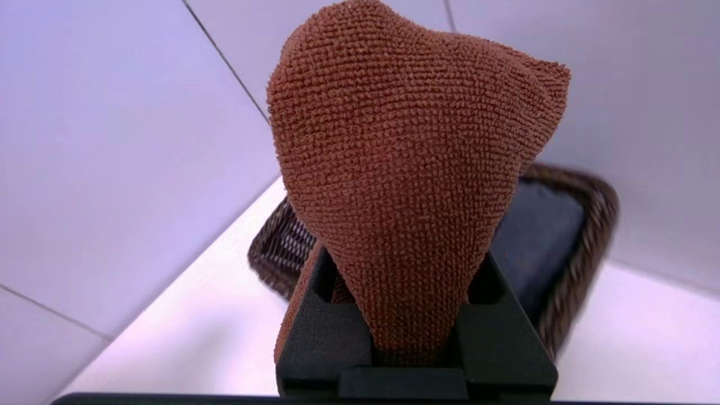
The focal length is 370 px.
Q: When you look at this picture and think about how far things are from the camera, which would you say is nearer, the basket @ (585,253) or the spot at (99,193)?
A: basket @ (585,253)
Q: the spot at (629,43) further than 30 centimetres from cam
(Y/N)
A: N.
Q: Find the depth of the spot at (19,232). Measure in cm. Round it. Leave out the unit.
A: 43
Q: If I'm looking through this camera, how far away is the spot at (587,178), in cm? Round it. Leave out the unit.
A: 26
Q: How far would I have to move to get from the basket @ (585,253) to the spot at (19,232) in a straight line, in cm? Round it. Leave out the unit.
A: 58
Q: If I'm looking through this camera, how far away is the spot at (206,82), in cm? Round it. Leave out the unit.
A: 52
